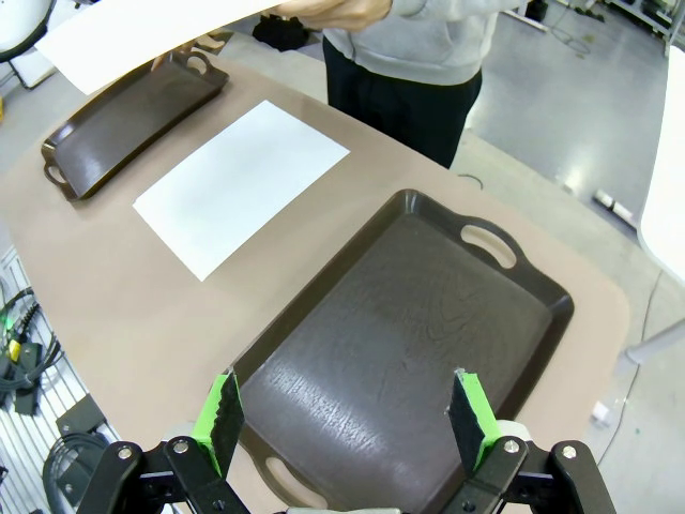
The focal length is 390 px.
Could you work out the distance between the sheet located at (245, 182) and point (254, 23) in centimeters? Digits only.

267.2

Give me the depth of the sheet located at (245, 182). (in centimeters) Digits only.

57.6

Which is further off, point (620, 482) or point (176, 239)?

point (620, 482)

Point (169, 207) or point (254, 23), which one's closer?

point (169, 207)

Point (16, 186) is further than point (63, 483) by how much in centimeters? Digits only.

14.7

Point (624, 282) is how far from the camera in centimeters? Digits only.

146.1

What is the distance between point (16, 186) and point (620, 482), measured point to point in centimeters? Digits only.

213.6

